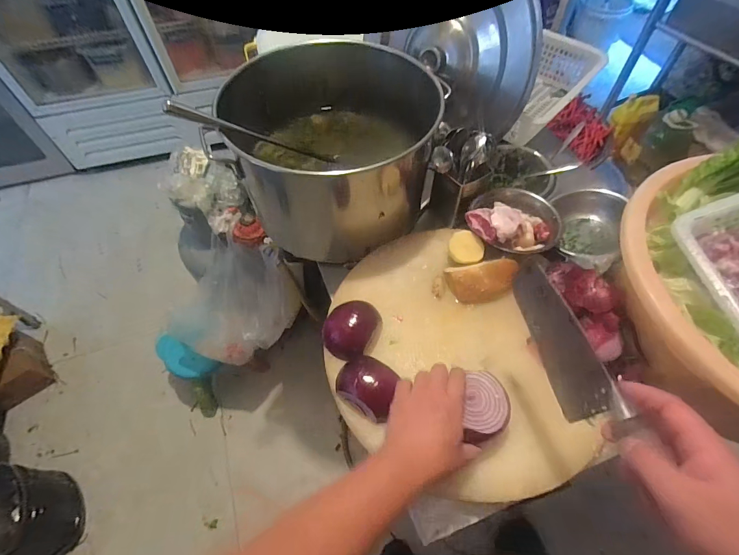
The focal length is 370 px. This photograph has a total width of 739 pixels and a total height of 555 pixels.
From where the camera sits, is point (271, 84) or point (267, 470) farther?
point (267, 470)

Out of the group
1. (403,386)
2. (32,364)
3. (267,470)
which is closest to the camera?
(403,386)

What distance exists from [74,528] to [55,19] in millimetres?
2044

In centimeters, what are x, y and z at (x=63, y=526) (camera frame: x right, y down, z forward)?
(-86.6, 70.4, 105.9)

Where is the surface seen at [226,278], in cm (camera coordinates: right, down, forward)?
(-37.6, 0.3, 98.7)

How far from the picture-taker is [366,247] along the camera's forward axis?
649 mm

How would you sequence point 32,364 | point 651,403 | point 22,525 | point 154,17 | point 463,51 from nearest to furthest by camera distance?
1. point 651,403
2. point 463,51
3. point 22,525
4. point 32,364
5. point 154,17

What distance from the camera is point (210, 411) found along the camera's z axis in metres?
1.232

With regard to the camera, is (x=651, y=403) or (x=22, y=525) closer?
(x=651, y=403)

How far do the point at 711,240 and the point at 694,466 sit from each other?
0.315 meters

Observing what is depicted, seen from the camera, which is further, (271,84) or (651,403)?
(271,84)

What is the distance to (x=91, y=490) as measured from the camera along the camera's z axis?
114.2 cm

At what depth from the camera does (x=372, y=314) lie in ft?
1.790

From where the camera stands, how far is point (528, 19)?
0.525 meters

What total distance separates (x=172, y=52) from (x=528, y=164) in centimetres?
172.5

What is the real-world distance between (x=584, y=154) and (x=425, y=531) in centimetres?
111.0

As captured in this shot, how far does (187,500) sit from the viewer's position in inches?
46.53

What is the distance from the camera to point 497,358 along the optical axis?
0.527 meters

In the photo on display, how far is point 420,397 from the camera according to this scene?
1.345ft

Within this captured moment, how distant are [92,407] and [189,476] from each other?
42.3 centimetres

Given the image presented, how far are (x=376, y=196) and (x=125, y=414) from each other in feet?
4.056

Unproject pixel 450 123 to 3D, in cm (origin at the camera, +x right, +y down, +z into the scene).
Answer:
(14.6, -27.8, 67.4)

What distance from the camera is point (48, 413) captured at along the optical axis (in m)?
1.271
